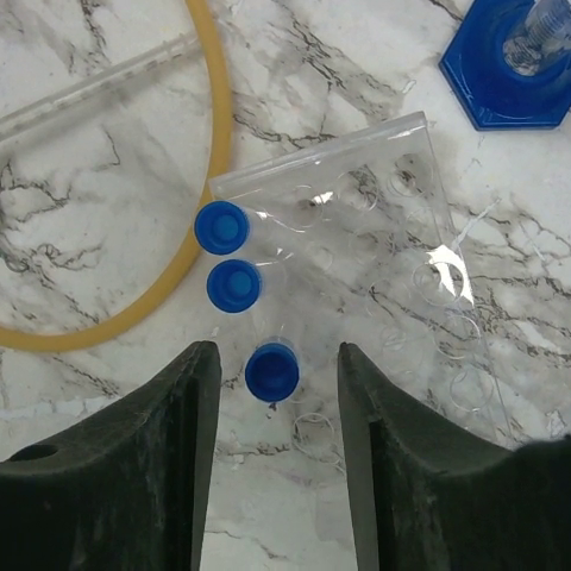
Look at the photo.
(1) If you want to line up with the pipette @ (45,110), is it a left or a right move? Answer in JSON.
Solution: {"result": "left"}
(2) Give me the range from the camera to the pipette @ (45,110). Measure in centimetres. Round it. Answer in JSON.
Solution: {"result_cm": 20}
